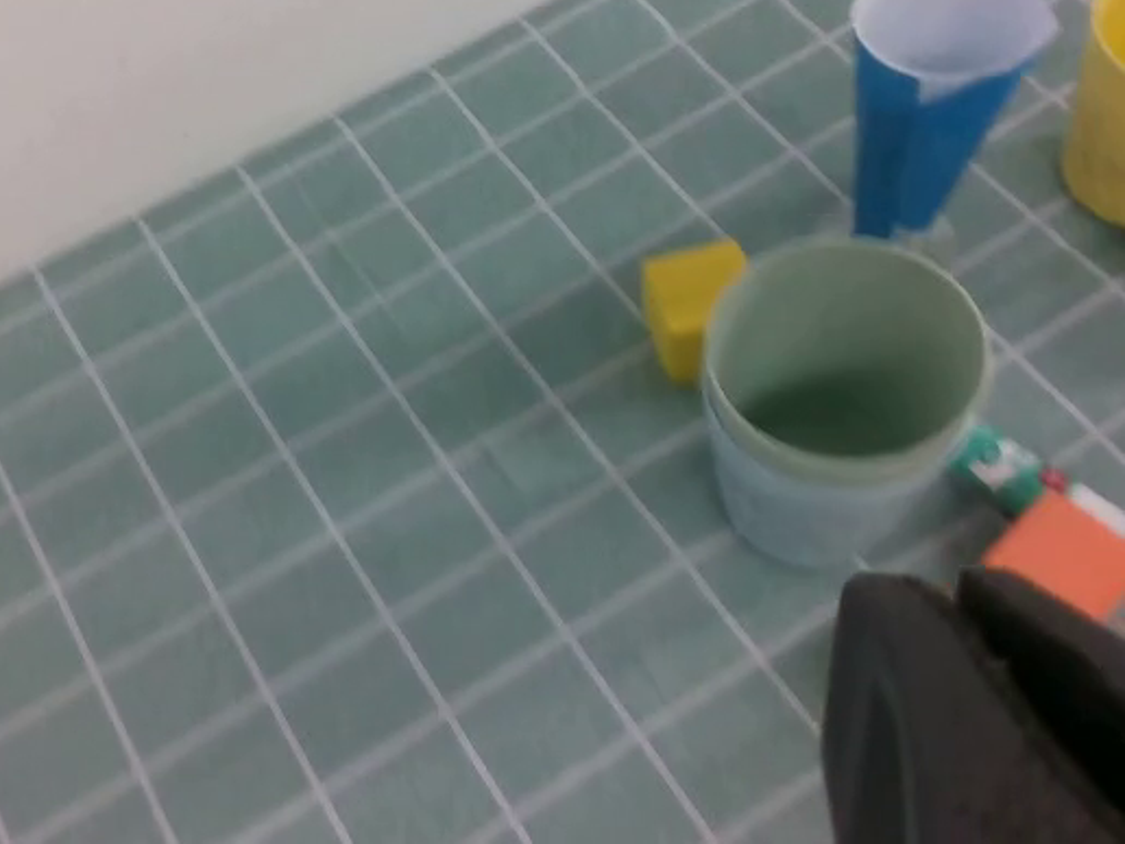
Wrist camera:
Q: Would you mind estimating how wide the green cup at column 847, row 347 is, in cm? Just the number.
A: 10.1
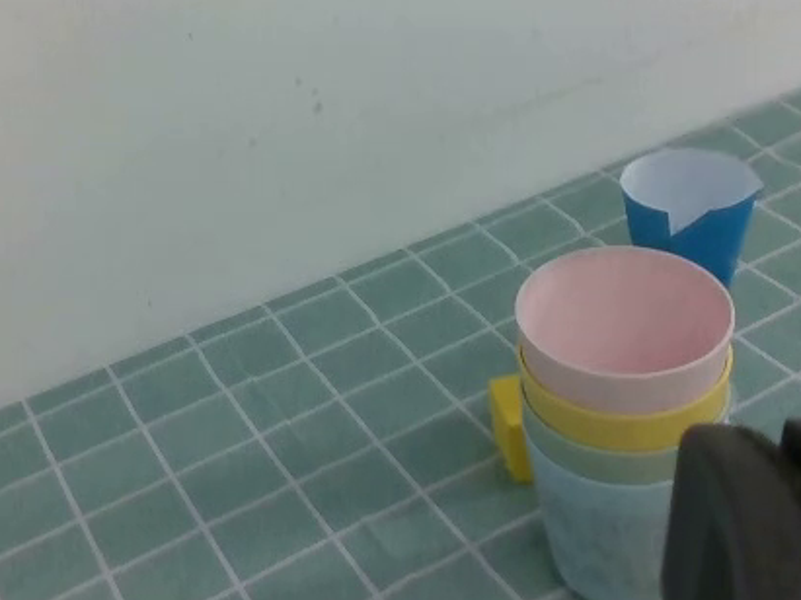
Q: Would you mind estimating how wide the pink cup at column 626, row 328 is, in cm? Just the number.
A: 7.5
